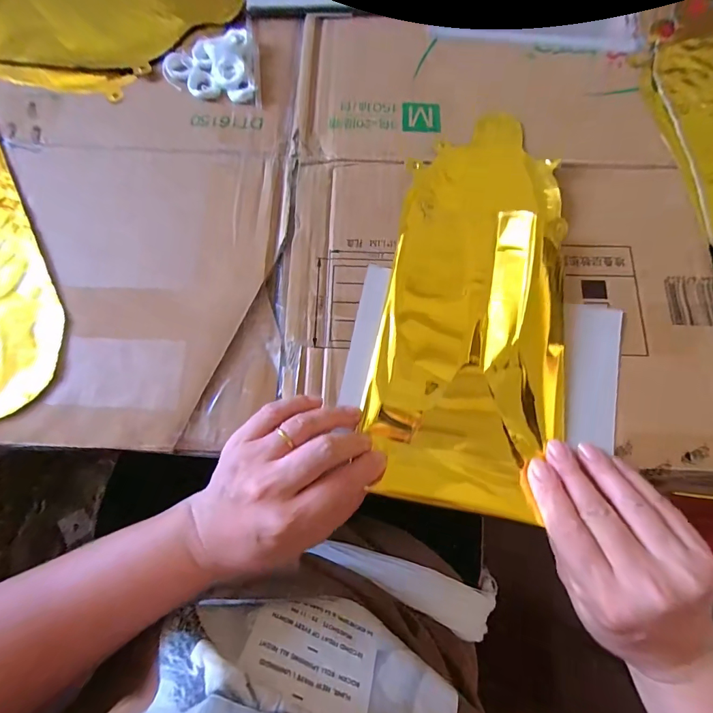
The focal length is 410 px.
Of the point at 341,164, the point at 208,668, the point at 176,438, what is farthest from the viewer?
the point at 341,164

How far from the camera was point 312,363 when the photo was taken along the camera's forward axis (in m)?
0.299

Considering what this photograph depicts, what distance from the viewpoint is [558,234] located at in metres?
0.308

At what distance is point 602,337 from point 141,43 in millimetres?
525

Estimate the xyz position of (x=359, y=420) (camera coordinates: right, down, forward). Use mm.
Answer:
(2, 45, 284)

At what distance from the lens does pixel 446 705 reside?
0.278 meters

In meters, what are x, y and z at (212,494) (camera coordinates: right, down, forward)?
(-0.089, 0.086, 0.252)

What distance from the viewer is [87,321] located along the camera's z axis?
30.1 cm

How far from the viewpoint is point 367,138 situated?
355mm

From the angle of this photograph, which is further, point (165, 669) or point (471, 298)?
point (471, 298)

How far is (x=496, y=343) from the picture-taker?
11.58 inches

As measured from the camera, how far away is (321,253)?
1.061 ft

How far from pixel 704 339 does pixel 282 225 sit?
0.333 m

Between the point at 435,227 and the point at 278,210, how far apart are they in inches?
5.09

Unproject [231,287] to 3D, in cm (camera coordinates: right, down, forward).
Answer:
(-9.7, -5.4, 31.5)

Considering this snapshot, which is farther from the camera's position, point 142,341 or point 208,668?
point 142,341

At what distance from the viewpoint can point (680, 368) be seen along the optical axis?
295 mm

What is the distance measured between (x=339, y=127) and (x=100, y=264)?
0.230m

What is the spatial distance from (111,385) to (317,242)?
18.5cm

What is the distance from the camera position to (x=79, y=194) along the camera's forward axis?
13.09 inches

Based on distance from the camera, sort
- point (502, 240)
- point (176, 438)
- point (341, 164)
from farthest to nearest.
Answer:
1. point (341, 164)
2. point (502, 240)
3. point (176, 438)

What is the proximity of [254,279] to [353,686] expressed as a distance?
11.48 inches
